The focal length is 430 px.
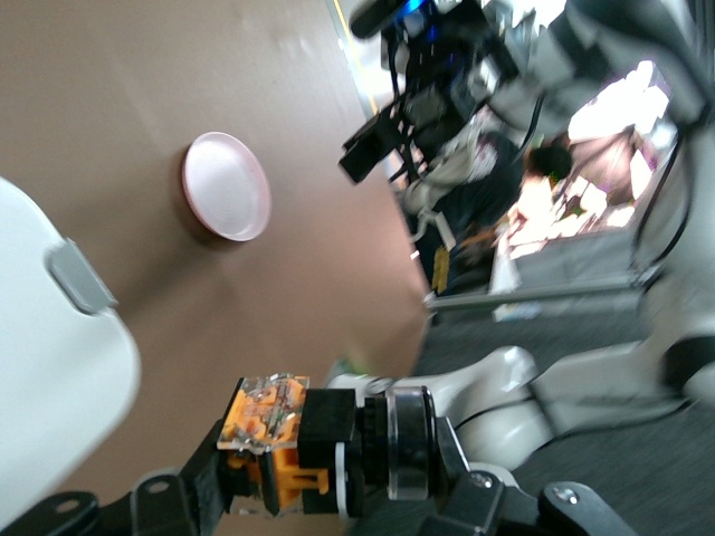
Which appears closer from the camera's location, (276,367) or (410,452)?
(410,452)

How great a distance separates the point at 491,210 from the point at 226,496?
7.835 feet

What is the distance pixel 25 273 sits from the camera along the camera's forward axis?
0.328 meters

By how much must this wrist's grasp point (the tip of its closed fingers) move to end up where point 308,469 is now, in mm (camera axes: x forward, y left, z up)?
(-42, 4, 6)

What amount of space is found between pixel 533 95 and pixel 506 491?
0.338 meters

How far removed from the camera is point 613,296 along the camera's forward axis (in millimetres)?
1246

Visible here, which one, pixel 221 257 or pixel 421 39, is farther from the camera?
pixel 221 257

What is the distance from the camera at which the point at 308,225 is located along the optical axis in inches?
37.59

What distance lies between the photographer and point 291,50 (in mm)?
1004

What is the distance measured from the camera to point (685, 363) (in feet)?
1.712

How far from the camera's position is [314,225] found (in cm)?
97.8

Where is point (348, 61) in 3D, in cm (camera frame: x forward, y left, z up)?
(126.8, 3.9, 62.0)

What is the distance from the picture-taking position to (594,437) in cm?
96.2

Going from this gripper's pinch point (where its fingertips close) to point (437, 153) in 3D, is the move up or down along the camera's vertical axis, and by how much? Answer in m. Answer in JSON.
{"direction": "up", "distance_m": 0.158}

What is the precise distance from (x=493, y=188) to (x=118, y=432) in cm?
208.2

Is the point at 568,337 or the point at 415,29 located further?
the point at 568,337

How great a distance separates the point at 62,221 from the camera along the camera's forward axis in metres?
0.503

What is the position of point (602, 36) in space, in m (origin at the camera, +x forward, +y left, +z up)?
(0.325, -0.183, 0.179)

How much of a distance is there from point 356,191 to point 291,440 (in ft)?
3.599

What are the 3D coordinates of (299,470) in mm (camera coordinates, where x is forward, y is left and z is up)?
(122, 17, -56)

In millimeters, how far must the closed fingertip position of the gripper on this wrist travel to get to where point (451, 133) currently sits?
257

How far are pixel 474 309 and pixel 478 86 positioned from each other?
118.6cm

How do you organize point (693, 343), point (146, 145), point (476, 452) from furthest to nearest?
point (476, 452)
point (146, 145)
point (693, 343)

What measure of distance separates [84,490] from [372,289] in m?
0.798

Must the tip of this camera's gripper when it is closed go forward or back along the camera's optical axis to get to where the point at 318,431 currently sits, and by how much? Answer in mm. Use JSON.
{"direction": "back", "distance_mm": 42}

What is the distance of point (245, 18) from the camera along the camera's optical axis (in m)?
0.871

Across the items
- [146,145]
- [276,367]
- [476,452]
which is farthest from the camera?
[276,367]
